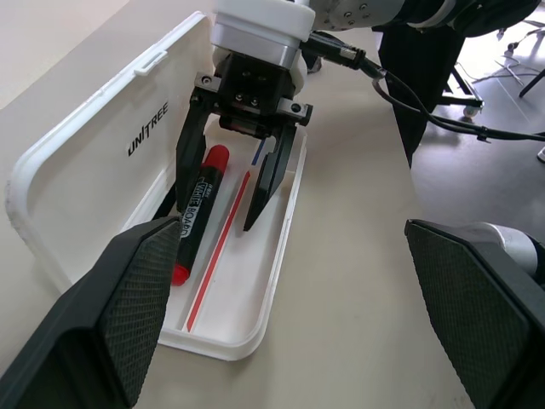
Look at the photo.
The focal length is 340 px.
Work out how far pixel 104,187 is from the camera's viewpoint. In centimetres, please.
~17.6 cm
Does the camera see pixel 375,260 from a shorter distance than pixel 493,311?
No
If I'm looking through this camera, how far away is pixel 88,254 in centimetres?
~17.3 cm
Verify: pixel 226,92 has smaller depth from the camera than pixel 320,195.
Yes
